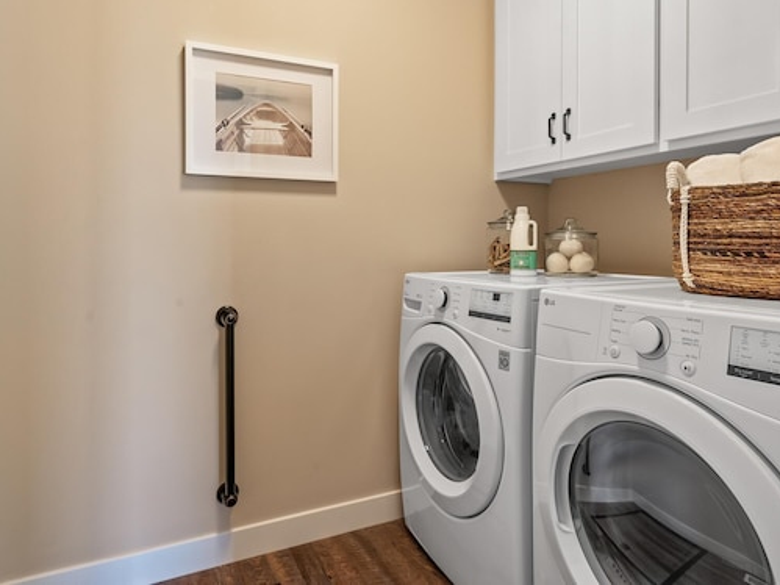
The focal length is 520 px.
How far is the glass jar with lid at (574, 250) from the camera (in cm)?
181.2
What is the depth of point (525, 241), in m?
1.683
